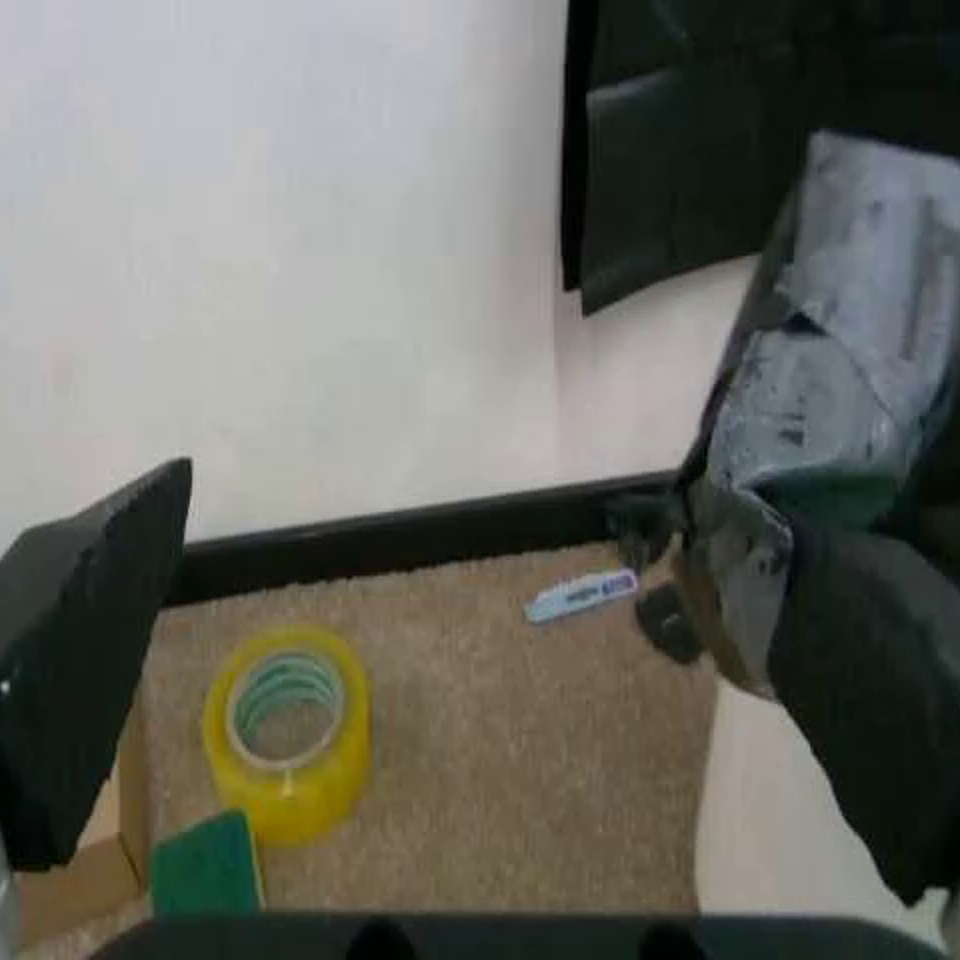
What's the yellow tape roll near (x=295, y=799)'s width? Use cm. 11.9 cm
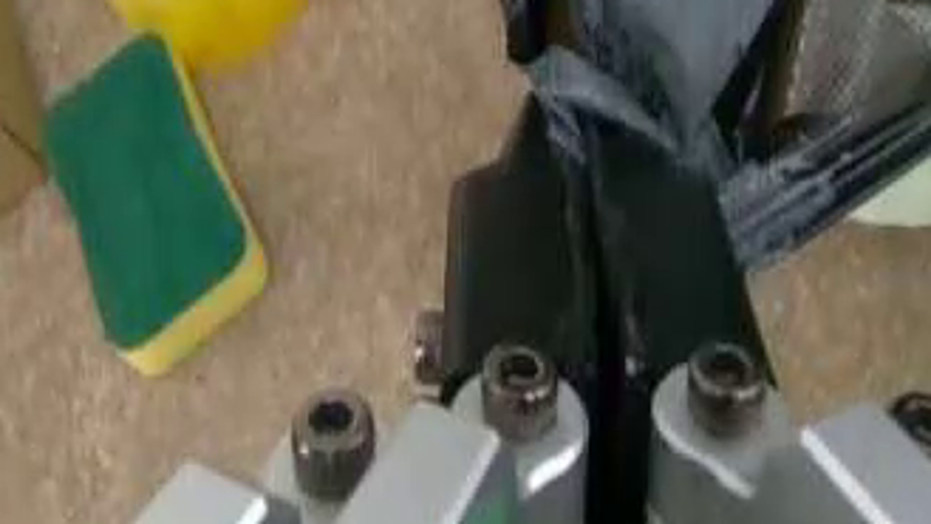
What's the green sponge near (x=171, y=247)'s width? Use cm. 6.8 cm
